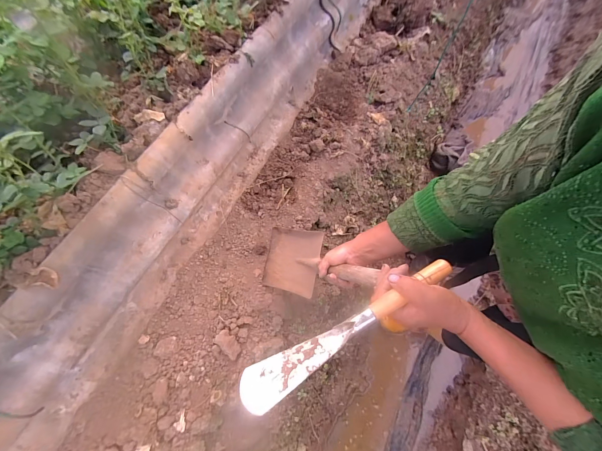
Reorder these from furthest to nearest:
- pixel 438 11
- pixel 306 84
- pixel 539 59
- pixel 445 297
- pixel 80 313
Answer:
1. pixel 539 59
2. pixel 438 11
3. pixel 306 84
4. pixel 80 313
5. pixel 445 297

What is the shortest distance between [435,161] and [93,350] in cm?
149.9

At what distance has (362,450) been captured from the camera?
916 millimetres

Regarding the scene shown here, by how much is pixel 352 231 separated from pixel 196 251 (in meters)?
0.548

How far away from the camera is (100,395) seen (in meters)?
0.675

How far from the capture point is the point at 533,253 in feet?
0.847

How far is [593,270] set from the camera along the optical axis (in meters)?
0.207

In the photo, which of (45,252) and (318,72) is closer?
(45,252)

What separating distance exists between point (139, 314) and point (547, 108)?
0.885 metres

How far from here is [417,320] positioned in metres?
0.329

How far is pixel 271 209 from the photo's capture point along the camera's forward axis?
891 mm

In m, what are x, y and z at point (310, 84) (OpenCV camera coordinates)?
(0.036, -0.558, 1.049)

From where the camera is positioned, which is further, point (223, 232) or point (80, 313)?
point (223, 232)

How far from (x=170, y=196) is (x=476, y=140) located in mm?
1512

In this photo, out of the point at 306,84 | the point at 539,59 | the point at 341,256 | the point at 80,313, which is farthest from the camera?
the point at 539,59

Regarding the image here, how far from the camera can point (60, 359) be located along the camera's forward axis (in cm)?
57.8

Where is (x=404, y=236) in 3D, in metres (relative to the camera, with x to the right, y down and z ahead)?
(0.170, 0.018, 0.436)

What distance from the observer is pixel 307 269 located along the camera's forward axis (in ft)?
2.214

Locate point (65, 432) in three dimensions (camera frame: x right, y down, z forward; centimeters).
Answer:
(-56.9, 49.8, 63.9)

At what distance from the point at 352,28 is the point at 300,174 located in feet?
2.508

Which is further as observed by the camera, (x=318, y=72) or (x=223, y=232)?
(x=318, y=72)

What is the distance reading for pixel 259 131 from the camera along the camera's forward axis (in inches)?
36.25

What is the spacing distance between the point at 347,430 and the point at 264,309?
57.6 centimetres
